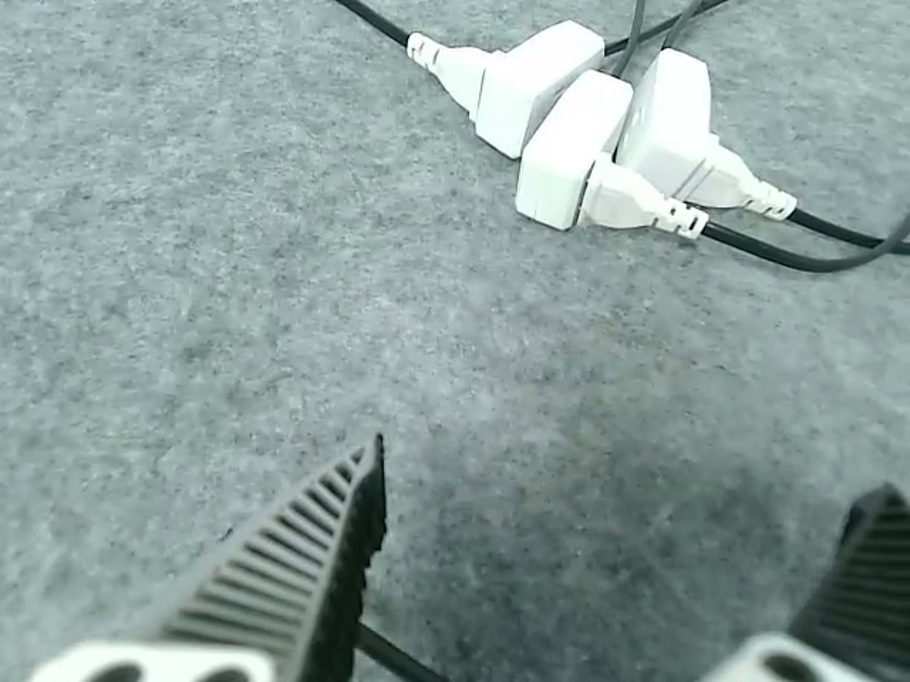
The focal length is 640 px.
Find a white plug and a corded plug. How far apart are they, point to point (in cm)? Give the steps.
White plug: pixel (583, 127), depth ≈ 16.6 cm
Corded plug: pixel (668, 145), depth ≈ 16.5 cm
Difference in the image plane ≈ 2.2 cm
Depth difference = 16.6 − 16.5 = 0.1 cm
Straight-line distance = √(difference in the image plane² + depth difference²) = √(2.2² + 0.1²) = 2.2 cm
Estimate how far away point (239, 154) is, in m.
0.173
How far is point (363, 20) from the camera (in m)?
0.189
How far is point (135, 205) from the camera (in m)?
0.165
